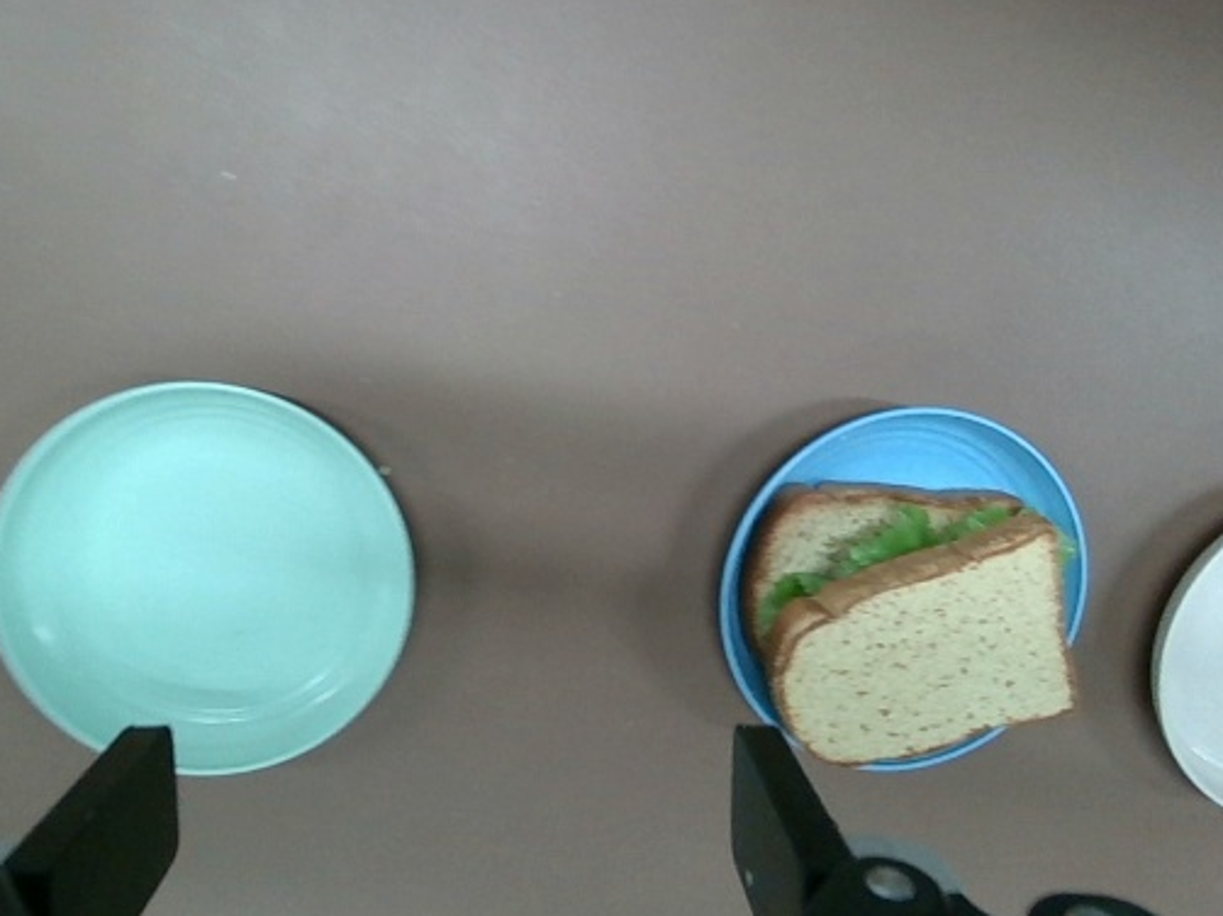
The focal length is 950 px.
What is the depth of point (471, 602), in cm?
49.2
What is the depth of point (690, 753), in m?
0.52
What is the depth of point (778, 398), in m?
0.49
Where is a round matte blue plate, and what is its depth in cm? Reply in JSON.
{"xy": [198, 554], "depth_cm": 47.0}
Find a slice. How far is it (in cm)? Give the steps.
Pixel: (924, 651)
Edge pixels: (775, 693), (1062, 607)
Size in pixels = √((1062 - 775)² + (693 - 607)²) = 300 px
Physical size ≈ 14.1 cm
Distance = focal length · physical size / size in pixels = 950 · 14.1 / 300 = 44.6 cm
